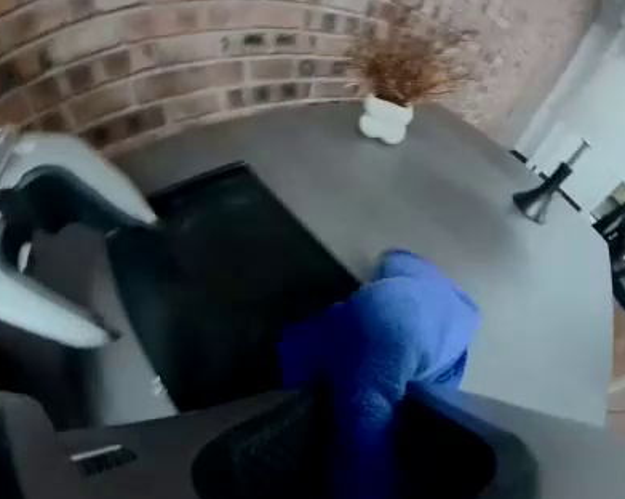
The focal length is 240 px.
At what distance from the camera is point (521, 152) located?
2.338 meters

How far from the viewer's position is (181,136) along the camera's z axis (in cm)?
38.8

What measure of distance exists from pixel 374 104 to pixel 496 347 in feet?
1.443

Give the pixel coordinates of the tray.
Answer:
(224, 272)

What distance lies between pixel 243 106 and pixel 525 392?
0.747 meters

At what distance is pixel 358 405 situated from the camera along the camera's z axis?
78 mm

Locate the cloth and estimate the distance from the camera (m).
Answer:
(382,370), 0.079 m

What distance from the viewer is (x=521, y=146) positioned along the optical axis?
2.306 metres

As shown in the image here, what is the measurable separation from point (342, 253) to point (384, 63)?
0.338m

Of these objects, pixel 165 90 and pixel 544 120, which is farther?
pixel 544 120

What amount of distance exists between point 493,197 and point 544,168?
319.9cm

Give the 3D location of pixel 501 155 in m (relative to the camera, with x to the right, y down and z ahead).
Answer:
(0.549, -0.294, 0.561)

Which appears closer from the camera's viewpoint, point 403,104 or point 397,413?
point 397,413

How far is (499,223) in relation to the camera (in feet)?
1.175

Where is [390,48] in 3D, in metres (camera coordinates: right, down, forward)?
(0.113, -0.334, 0.321)

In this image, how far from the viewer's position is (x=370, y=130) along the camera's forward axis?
0.440m

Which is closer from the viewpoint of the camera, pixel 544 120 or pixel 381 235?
pixel 381 235

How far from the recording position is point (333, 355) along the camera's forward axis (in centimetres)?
9.4

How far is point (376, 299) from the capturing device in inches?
3.65
